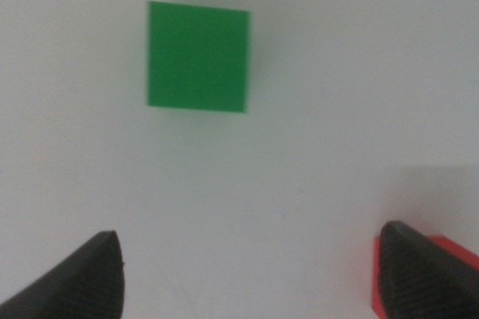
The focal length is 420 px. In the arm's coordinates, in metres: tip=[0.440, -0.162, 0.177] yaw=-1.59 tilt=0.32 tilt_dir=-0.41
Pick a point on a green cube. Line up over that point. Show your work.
Green cube: pixel (198, 36)
Going straight down, the gripper lands at: (221, 179)
Offset right in the image ≈ -0.011 m
Offset up in the image ≈ 0.079 m
Image right, in the arm's axes = (cos(yaw), sin(yaw)) = (cos(-1.59), sin(-1.59)) = (-0.019, -1.000)
Image up, in the arm's axes = (-sin(yaw), cos(yaw)) = (1.000, -0.019)
Move = offset right × image right + offset up × image up = -0.011 × (-0.019, -1.000) + 0.079 × (1.000, -0.019) = (0.079, 0.009) m
New position = tip + move = (0.440, -0.162) + (0.079, 0.009) = (0.519, -0.153) m
Length of the move = √(0.079² + 0.009²) = 0.080 m
Already lined up (within 0.02 m)? 0.080 ≥ 0.02, so no
